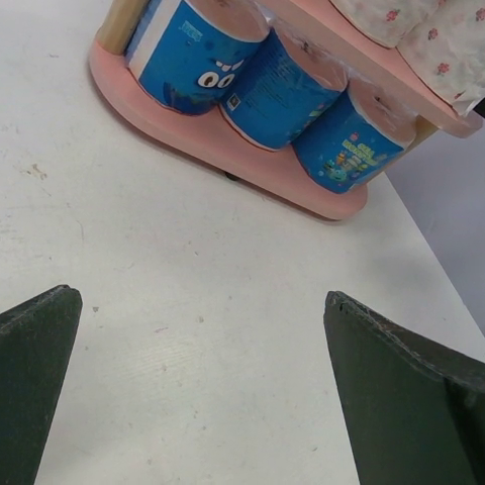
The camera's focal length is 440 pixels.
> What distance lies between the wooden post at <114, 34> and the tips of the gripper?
37.5 centimetres.
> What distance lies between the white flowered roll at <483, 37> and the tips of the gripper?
37.6 centimetres.
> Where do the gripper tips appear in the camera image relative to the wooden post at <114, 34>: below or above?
Below.
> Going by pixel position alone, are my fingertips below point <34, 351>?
No.
